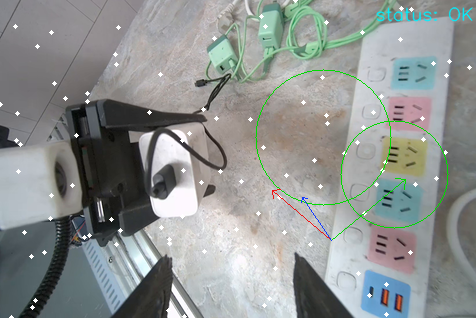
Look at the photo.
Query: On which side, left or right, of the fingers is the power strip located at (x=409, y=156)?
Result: Right.
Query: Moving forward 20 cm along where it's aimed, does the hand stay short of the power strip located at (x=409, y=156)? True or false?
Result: False.
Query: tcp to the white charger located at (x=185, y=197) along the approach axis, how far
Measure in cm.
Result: About 4.3 cm.
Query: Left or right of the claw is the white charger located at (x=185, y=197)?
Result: Left.
